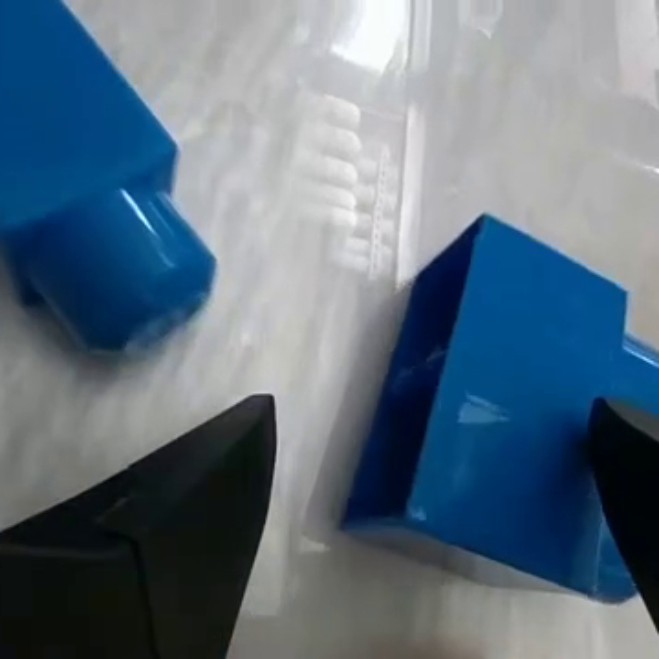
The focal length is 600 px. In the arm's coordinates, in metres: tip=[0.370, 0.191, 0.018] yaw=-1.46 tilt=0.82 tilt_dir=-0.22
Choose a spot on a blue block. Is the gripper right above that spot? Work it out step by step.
Blue block: pixel (509, 412)
Spot straight below the gripper: (436, 431)
Offset right in the picture ≈ 0.010 m
Offset up in the picture ≈ 0.002 m
Picture right, in the arm's axes = (cos(yaw), sin(yaw)) = (cos(-1.46), sin(-1.46)) = (0.111, -0.994)
Picture up, in the arm's axes = (-sin(yaw), cos(yaw)) = (0.994, 0.111)
Move = offset right * picture right + offset up * picture up = 0.010 * (0.111, -0.994) + 0.002 * (0.994, 0.111) = (0.003, -0.010) m
Goal = tip + move = (0.370, 0.191) + (0.003, -0.010) = (0.373, 0.181) m
Length of the move = sqrt(0.003^2 + (-0.010)^2) = 0.010 m
Lined up (within 0.02 m)? 0.010 < 0.02, so yes
